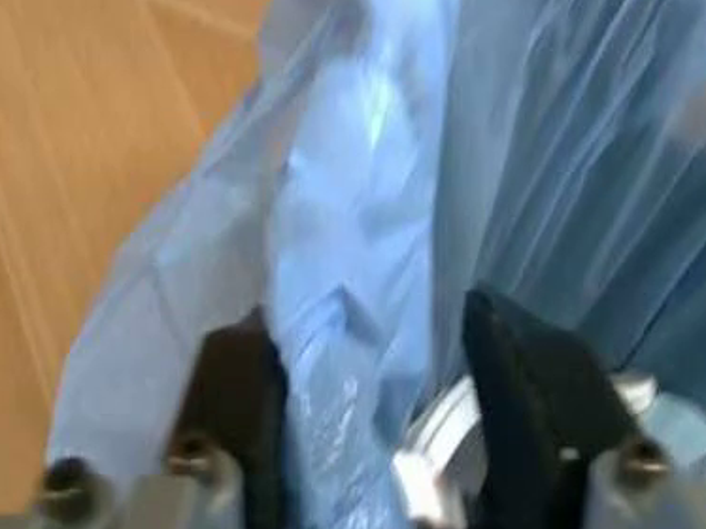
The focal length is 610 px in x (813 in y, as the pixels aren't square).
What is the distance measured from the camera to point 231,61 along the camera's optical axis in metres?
0.469

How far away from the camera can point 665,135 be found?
20.4 centimetres

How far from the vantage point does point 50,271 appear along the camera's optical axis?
37.5 centimetres

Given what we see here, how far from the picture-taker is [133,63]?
453 mm

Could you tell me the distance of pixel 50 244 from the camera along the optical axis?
38.2 cm

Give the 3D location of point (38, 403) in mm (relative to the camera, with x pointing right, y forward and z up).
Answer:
(-177, 340, -59)

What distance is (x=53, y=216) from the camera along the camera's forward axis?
391 mm

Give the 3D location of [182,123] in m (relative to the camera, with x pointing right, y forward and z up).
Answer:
(-0.120, 0.437, 0.073)

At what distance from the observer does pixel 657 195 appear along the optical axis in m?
0.215

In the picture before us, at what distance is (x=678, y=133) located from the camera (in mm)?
203

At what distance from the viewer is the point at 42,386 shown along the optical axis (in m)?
0.345
